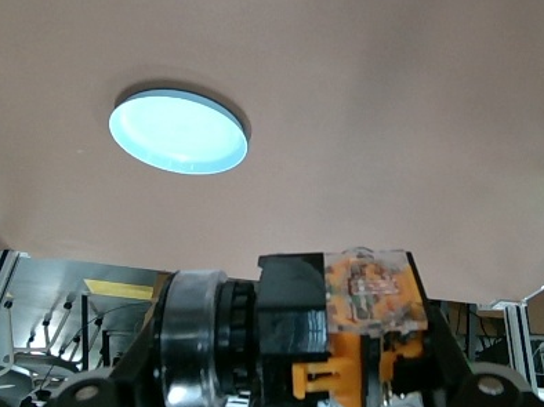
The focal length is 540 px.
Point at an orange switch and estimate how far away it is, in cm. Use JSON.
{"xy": [361, 324], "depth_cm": 12.4}
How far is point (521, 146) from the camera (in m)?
0.737
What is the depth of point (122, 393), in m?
0.116
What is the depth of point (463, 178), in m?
0.813
